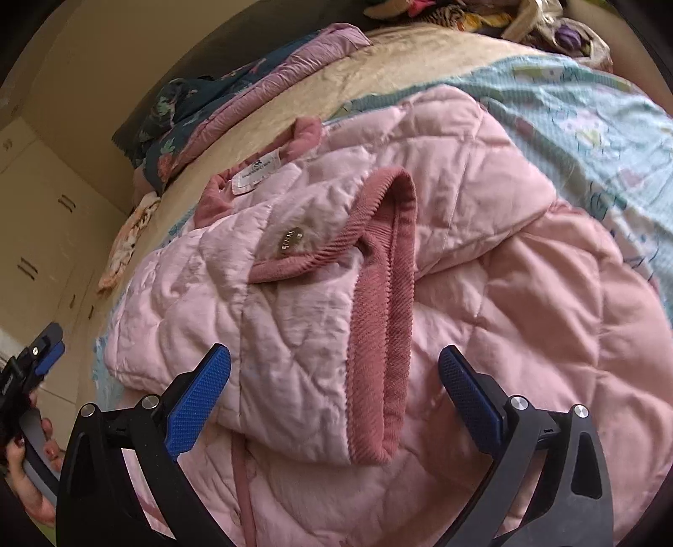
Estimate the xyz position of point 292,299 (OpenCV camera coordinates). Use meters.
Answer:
(-0.019, 0.010, 0.115)

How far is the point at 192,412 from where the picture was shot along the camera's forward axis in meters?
0.072

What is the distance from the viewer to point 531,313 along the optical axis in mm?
94

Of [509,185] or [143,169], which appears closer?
[509,185]

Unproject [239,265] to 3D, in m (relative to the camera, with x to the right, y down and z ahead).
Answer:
(-0.055, -0.006, 0.140)

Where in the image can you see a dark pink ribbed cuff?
[386,337]

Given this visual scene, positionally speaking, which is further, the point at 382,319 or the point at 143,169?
the point at 143,169

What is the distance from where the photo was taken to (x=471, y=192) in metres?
0.123

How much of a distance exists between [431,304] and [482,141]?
117 mm

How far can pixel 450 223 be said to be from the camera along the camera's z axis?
12.4 cm

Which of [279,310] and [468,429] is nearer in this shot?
[468,429]

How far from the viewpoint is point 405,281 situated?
0.115 m

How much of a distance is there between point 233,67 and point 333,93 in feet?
4.277

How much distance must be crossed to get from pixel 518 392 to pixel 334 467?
90 millimetres

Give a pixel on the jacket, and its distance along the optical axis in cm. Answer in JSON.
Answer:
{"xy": [462, 295], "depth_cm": 12.2}

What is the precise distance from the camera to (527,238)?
11.1cm

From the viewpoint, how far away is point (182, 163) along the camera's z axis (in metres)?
0.934

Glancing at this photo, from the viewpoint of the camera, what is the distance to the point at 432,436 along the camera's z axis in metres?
0.091

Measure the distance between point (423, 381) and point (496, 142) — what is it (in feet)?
0.521
